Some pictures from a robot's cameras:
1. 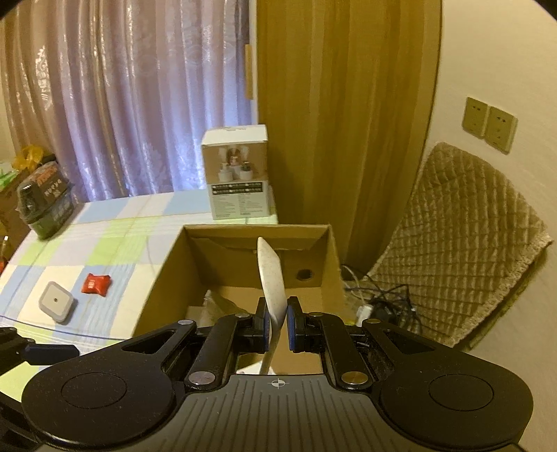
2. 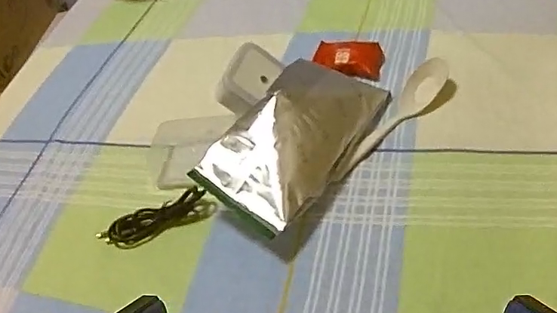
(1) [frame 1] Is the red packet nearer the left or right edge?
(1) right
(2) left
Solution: 2
